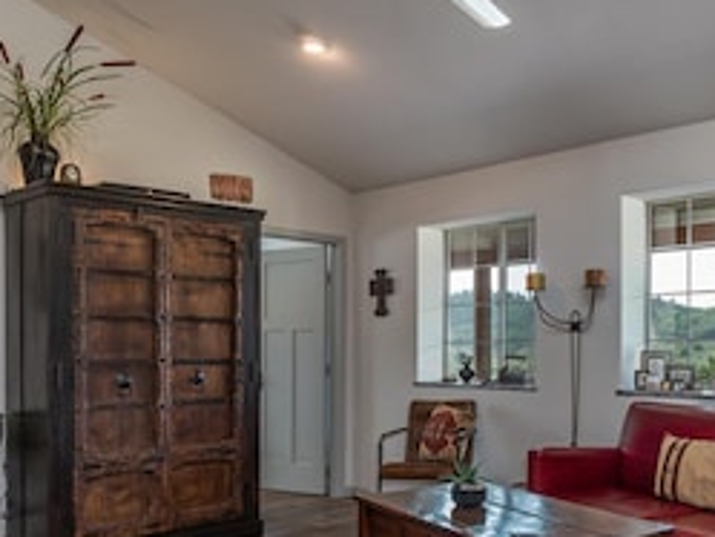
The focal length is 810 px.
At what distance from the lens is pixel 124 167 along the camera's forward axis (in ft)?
18.1

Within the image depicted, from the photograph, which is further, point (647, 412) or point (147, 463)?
point (147, 463)

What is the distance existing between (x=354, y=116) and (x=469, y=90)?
0.97 metres

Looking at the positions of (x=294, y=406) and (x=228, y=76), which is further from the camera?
(x=294, y=406)

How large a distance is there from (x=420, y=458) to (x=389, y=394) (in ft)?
2.87

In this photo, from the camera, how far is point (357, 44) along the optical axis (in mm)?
4634

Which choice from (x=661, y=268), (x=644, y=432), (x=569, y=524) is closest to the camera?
(x=569, y=524)

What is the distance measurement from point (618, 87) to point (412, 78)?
1203mm

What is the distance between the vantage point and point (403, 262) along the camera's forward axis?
6188mm

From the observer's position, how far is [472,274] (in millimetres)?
5891

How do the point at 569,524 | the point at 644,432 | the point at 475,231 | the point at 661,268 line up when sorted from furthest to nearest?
the point at 475,231, the point at 661,268, the point at 644,432, the point at 569,524

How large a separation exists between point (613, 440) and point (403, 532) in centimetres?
205

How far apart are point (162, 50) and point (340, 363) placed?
2548mm

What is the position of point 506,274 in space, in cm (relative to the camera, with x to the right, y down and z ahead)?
(107, 5, 560)

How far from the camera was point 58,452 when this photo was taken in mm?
4515

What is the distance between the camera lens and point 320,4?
14.3ft

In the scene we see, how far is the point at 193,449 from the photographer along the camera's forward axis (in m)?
4.96

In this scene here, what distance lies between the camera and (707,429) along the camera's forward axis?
3628mm

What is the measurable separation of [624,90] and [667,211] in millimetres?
847

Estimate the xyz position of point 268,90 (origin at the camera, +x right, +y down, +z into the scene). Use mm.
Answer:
(-495, -1087, 5437)

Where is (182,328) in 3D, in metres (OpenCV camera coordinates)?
(-0.97, 0.38, 5.03)

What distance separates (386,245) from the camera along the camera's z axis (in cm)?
635

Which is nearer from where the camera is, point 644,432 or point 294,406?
point 644,432
